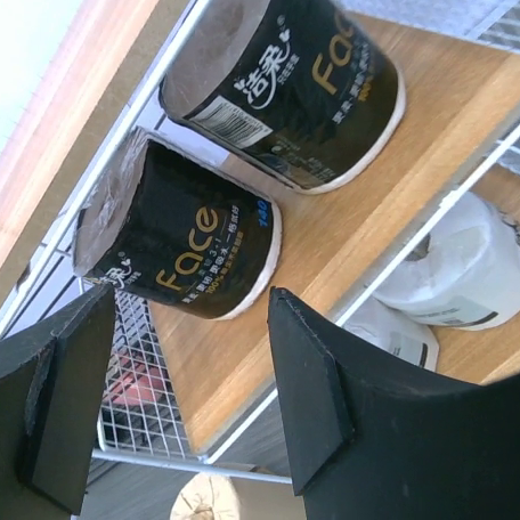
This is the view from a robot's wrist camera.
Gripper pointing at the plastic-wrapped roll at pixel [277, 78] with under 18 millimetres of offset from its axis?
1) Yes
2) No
2

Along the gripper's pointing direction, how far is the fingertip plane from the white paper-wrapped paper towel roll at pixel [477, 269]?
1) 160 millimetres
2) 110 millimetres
2

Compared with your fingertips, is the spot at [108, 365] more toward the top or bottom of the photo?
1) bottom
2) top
1

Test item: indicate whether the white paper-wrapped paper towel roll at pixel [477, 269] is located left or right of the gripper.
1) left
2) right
2

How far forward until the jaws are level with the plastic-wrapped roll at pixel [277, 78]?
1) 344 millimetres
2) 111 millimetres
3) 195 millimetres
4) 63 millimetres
2

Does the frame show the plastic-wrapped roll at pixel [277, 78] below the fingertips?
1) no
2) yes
1

